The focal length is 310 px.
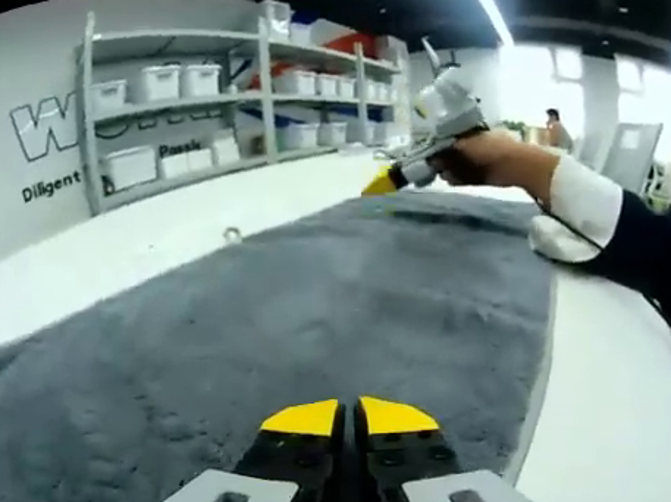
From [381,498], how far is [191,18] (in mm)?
3471

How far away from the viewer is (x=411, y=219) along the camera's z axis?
404mm

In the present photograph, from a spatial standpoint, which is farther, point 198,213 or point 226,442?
point 198,213

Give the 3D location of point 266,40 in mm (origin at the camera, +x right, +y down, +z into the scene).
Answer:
(-607, -1832, 2213)

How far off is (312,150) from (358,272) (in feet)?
9.76

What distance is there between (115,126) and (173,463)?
2763 mm

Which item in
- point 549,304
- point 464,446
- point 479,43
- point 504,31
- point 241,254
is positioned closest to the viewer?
point 464,446

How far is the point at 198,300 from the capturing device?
0.799 ft

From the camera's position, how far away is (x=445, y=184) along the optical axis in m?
0.65

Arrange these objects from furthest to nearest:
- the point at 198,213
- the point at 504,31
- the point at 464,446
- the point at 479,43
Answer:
the point at 479,43 > the point at 504,31 > the point at 198,213 > the point at 464,446

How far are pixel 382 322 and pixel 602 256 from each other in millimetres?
240

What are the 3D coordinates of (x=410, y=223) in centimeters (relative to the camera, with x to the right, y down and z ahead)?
(9.4, -3.5, 38.4)

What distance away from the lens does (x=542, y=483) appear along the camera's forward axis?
78 millimetres

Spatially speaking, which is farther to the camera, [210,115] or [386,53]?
[386,53]

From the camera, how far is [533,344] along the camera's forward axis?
157mm

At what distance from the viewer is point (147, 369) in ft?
0.53

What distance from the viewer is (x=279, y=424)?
0.290ft

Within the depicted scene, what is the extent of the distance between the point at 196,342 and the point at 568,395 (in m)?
0.23

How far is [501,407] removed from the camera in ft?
0.40

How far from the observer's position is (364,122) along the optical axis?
3.49m

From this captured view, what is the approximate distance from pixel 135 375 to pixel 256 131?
3.31 meters

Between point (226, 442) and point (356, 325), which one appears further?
point (356, 325)

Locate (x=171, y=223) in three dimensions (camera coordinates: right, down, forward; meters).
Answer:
(-0.301, -0.052, 0.514)
